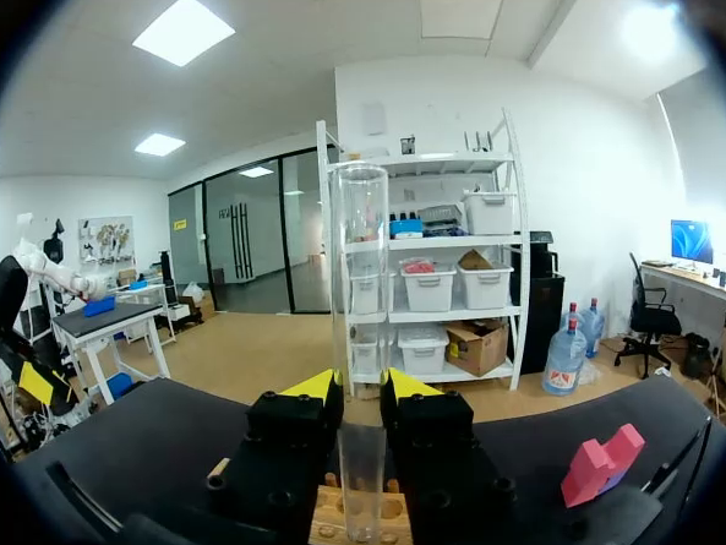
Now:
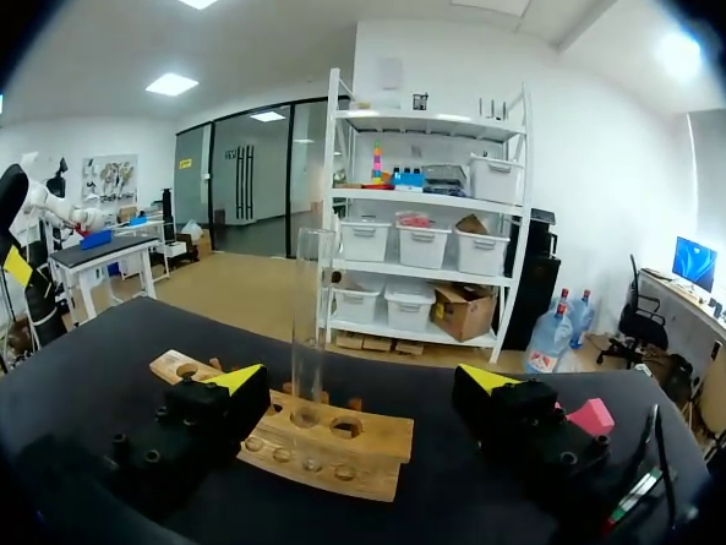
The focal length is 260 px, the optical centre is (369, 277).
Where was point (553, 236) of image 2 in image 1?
[553, 255]
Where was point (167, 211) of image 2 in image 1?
[166, 273]
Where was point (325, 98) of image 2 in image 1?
[311, 150]
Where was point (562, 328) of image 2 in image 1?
[576, 343]
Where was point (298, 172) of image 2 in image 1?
[293, 226]
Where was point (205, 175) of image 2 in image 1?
[200, 236]
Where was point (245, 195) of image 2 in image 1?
[243, 253]
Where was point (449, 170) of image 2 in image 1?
[445, 210]
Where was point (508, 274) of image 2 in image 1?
[516, 303]
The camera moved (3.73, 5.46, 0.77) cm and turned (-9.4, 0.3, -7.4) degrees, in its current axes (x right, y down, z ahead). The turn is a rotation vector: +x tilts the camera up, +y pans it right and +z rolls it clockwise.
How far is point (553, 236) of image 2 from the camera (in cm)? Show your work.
Match in image 1: (553, 255)
Lens distortion: too large to triangulate
Depth by eye ≈ 145.8 cm
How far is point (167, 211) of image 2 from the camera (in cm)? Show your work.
Match in image 1: (166, 273)
Lens distortion: too large to triangulate
Depth by eye ≈ 279.4 cm
